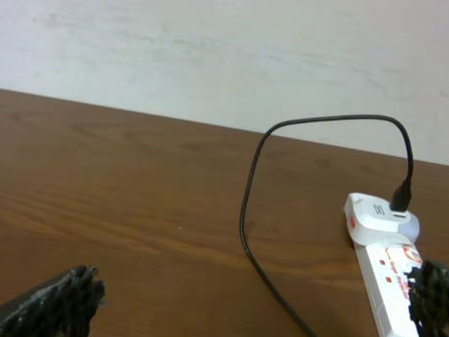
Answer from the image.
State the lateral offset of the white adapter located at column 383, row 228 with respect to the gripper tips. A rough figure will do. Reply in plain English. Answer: 14 cm to the right, approximately.
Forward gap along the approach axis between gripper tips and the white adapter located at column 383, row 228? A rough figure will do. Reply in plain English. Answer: Still 21 cm.
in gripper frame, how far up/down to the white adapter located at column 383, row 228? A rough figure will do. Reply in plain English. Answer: Go 11 cm down.
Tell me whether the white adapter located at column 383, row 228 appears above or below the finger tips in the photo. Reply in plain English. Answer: The white adapter located at column 383, row 228 appears above the finger tips in the photo.
